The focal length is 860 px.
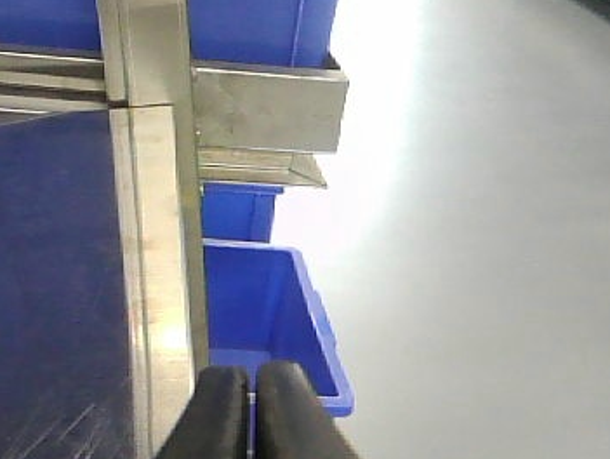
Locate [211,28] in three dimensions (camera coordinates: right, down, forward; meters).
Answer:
(-0.079, -0.170, 0.720)

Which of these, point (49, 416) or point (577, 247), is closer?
point (49, 416)

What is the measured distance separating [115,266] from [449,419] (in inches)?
45.99

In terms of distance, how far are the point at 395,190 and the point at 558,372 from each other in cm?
77.2

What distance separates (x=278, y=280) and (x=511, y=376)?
1.976 ft

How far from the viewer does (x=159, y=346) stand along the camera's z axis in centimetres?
38.0

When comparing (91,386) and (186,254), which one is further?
(186,254)

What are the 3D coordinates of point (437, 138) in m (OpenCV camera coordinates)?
(0.389, -0.270, 2.573)

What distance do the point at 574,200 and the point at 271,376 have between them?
87.37 inches

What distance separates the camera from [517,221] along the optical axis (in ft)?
6.993

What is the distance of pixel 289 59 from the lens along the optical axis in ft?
2.443

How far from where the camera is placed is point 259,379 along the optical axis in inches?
4.47

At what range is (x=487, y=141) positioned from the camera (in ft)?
8.366

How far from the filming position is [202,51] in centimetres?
72.9

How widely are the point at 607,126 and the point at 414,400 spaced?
4.754ft

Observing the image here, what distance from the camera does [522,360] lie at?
1.654 m

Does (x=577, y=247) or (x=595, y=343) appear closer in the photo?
(x=595, y=343)

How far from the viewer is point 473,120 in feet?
8.843

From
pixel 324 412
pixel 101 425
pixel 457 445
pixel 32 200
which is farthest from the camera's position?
pixel 457 445

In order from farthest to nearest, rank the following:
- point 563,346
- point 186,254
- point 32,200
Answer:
point 563,346 → point 32,200 → point 186,254

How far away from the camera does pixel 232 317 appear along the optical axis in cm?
125.5

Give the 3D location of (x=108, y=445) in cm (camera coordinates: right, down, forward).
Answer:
(-7.5, 8.2, 32.5)

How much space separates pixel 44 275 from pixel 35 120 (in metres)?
0.217
